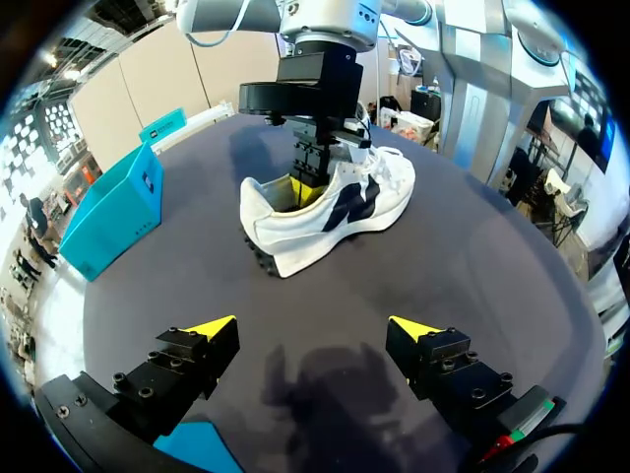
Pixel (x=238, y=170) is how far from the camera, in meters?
0.459
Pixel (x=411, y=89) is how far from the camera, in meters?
2.038
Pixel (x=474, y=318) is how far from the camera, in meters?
0.191
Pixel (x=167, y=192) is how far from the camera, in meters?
0.463
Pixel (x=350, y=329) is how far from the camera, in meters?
0.215
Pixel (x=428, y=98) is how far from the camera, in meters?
1.731
